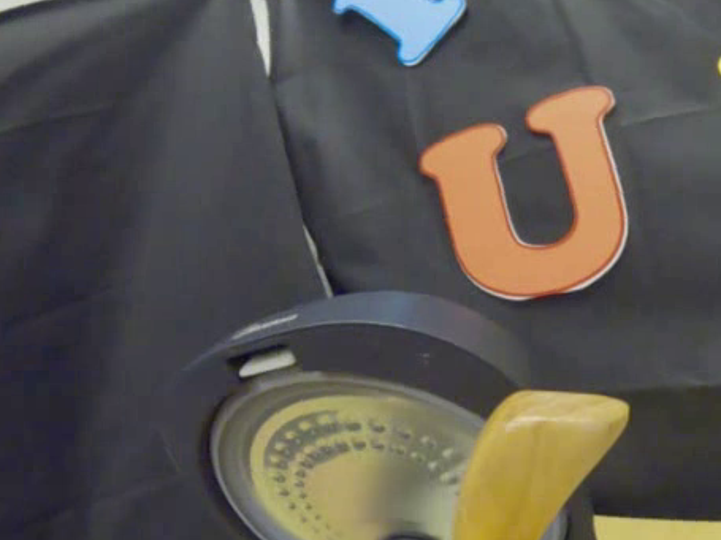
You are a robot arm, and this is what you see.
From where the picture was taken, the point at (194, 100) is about 34.8 inches away.
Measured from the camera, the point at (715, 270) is 19.5 inches away.
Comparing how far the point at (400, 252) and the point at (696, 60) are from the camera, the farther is the point at (400, 252).
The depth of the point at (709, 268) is 19.7 inches.
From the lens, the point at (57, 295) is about 31.7 inches away.
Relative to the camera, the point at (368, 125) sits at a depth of 34.6 inches.
